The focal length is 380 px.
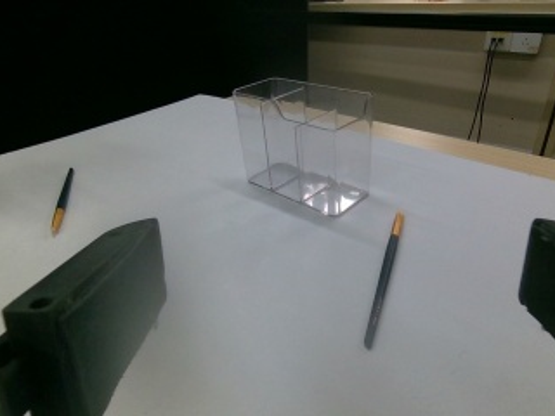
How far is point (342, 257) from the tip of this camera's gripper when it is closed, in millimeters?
191

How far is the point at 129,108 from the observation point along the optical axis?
100.1 centimetres

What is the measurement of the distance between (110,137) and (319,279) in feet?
1.459

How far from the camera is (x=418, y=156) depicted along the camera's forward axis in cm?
43.1

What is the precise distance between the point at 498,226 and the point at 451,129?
1342 mm

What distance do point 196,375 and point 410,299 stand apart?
14.5 centimetres

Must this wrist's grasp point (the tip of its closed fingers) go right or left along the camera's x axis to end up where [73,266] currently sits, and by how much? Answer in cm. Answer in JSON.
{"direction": "left", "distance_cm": 5.5}

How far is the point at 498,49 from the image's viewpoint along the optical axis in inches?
48.62

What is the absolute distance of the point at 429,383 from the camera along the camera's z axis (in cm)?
19.9

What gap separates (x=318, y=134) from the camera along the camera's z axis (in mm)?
310

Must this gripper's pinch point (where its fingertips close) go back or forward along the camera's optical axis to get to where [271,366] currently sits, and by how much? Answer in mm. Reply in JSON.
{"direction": "forward", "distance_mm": 110}

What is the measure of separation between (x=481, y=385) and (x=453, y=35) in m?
1.454

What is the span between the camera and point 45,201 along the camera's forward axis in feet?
1.401

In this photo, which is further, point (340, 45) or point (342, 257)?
point (340, 45)

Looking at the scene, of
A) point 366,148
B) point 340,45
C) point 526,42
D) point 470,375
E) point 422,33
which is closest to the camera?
point 470,375

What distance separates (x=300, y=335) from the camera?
0.238 meters

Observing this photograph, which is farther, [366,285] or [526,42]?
[526,42]

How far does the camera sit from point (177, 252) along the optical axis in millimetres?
326

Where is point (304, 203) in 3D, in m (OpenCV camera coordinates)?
(0.027, -0.004, 0.364)

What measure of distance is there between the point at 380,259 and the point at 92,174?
36.7 cm

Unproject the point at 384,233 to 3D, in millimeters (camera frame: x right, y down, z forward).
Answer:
(92, 22, 318)

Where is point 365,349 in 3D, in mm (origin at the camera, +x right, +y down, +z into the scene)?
(53, 85, 223)

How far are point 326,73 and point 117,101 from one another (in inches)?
43.29

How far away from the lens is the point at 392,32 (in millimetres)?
1481

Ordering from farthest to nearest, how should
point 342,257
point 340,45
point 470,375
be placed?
1. point 340,45
2. point 342,257
3. point 470,375

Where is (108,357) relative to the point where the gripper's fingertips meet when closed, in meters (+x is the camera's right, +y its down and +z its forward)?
(-0.048, 0.021, -0.041)

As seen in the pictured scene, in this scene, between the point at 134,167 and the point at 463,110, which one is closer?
the point at 134,167
